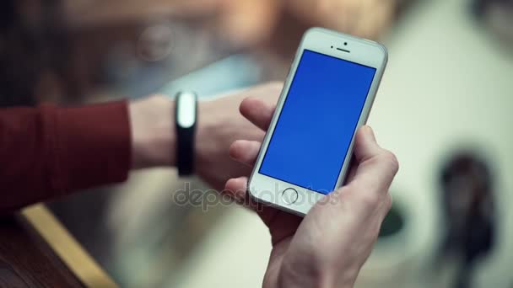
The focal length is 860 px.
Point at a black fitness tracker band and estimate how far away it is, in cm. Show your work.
Location: (186, 130)
Edges: (185, 175), (186, 92)
Size in pixels = √((186 - 185)² + (175 - 92)²) = 83 px
True size ≈ 6.5 cm
Depth = focal length × true size / size in pixels = 860 × 6.5 / 83 = 67.3 cm
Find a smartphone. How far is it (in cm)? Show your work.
Location: (317, 119)
Edges: (278, 208), (353, 36)
Size in pixels = √((353 - 278)² + (208 - 36)²) = 188 px
True size ≈ 12.3 cm
Depth = focal length × true size / size in pixels = 860 × 12.3 / 188 = 56.3 cm
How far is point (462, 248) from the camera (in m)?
0.864
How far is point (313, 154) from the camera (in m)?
0.556
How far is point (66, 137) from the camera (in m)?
0.620
